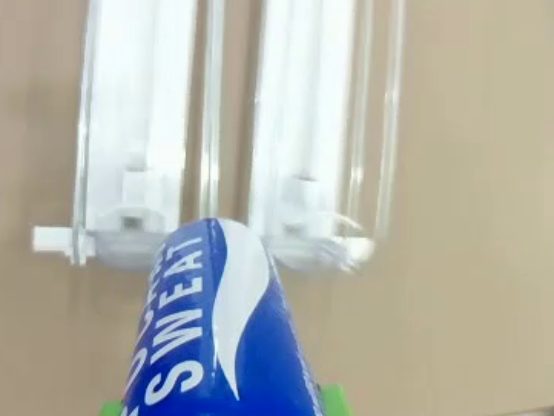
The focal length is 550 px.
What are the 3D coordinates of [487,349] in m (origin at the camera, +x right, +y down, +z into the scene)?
(0.198, 0.126, 0.481)

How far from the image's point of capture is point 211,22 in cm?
37.4

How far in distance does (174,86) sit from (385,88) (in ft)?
0.528

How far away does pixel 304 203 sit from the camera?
0.368m

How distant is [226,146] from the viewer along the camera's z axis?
388mm

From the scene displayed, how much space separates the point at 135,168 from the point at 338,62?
166 millimetres

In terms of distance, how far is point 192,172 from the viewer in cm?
38.5

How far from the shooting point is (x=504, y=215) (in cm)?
46.5

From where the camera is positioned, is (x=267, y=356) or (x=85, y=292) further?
(x=85, y=292)

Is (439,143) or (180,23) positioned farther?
(439,143)

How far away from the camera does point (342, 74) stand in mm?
403

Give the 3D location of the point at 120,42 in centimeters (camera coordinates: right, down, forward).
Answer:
(-10.4, -11.5, 35.7)

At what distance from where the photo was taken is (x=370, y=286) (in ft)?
1.435

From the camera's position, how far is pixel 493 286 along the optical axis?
0.472 metres

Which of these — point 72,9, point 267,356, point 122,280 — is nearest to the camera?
point 267,356

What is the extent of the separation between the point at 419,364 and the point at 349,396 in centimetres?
7.0

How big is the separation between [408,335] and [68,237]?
287mm
